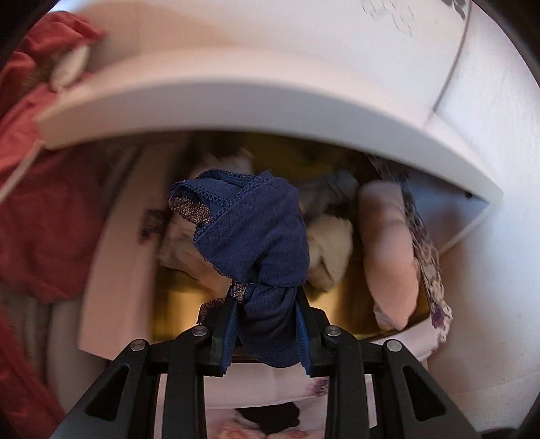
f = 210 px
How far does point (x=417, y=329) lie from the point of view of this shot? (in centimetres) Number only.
18.5
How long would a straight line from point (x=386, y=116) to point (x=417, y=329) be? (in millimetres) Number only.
238
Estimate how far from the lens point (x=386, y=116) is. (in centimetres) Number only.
9.9
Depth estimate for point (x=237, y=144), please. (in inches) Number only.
11.4
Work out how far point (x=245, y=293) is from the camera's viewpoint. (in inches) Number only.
4.0
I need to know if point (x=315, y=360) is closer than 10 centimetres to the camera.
yes
